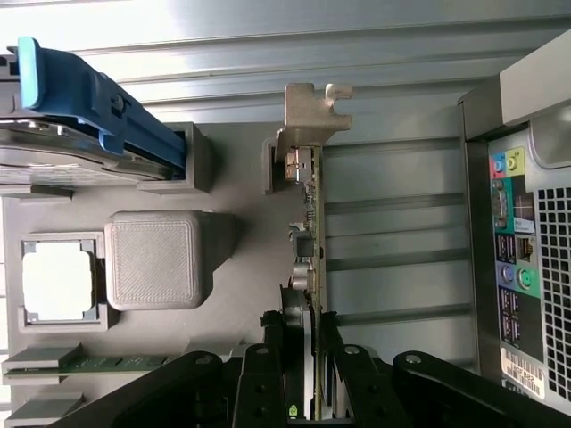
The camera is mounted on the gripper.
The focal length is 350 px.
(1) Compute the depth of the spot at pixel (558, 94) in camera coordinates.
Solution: Estimated at 15.4 cm.
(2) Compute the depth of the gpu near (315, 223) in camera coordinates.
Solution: Estimated at 14.9 cm.
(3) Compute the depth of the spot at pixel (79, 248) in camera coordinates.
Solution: Estimated at 22.4 cm.
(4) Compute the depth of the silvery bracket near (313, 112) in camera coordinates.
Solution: Estimated at 12.2 cm.
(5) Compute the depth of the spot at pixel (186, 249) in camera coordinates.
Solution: Estimated at 9.9 cm.
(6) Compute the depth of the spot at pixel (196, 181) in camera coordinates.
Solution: Estimated at 20.5 cm.
